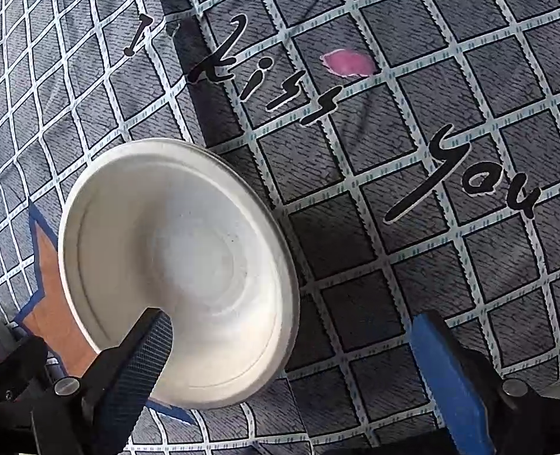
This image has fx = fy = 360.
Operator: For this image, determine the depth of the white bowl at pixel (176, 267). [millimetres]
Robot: 207
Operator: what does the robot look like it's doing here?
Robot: It seems to be picking up or placing a bowl, with one finger over its rim.
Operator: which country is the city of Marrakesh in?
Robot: Morocco
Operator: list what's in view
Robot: bowl, patterned cloth with writing, two gripper fingers
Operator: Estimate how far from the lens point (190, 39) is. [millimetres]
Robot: 187
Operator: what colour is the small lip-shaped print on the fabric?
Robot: It's pink.
